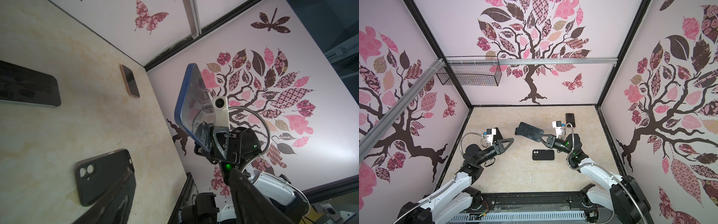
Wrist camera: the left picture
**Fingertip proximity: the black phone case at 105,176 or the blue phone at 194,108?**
I'd say the blue phone.

